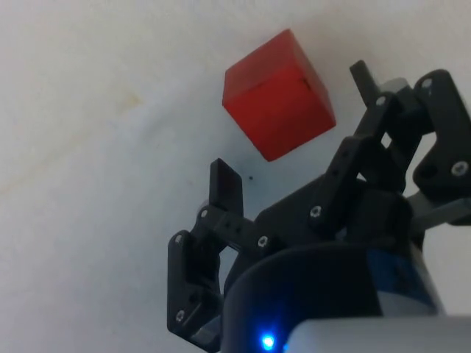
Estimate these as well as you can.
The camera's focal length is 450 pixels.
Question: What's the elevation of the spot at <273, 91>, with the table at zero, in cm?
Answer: 5.2

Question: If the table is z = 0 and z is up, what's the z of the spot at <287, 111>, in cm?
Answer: 5.2

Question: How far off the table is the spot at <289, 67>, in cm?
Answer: 5.3

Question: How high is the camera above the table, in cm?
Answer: 28.3

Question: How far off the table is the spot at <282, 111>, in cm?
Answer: 5.2

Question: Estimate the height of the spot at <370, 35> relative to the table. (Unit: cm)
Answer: 0.0

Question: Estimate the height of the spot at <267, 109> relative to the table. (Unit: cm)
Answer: 5.1

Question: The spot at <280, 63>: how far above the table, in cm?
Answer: 4.6

